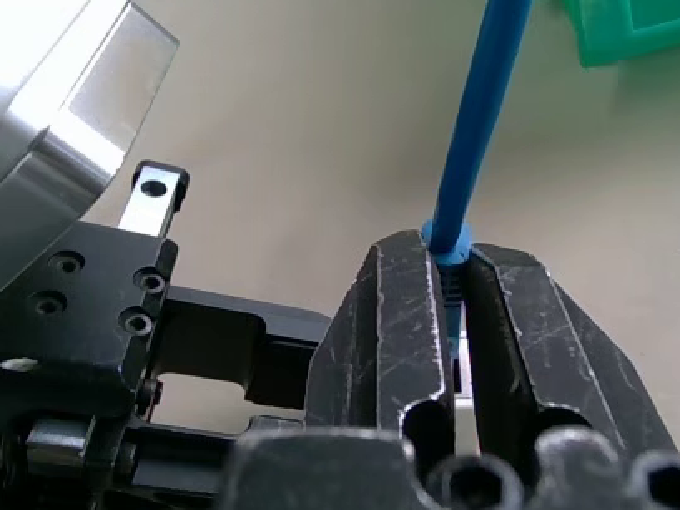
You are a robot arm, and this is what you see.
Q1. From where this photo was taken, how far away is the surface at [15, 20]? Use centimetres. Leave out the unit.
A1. 8.1

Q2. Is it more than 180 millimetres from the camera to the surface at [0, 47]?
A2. No

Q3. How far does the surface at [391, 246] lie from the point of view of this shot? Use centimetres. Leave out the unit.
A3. 9.1

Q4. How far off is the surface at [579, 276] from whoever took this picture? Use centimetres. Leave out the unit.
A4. 17.1

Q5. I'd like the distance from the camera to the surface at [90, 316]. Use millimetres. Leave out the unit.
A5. 112

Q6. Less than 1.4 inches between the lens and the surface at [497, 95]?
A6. No

